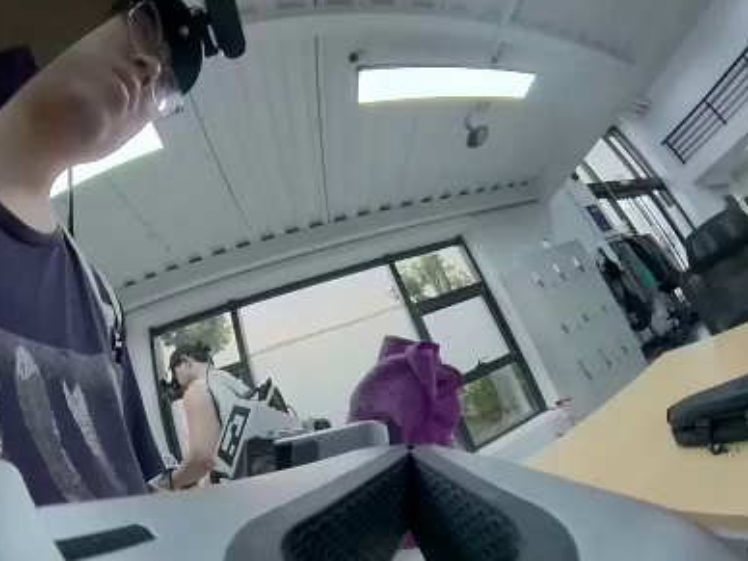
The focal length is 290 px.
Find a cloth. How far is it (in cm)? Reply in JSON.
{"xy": [411, 390], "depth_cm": 18.0}
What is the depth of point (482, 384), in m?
2.90
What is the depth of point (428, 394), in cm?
17.9
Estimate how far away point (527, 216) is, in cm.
347.1
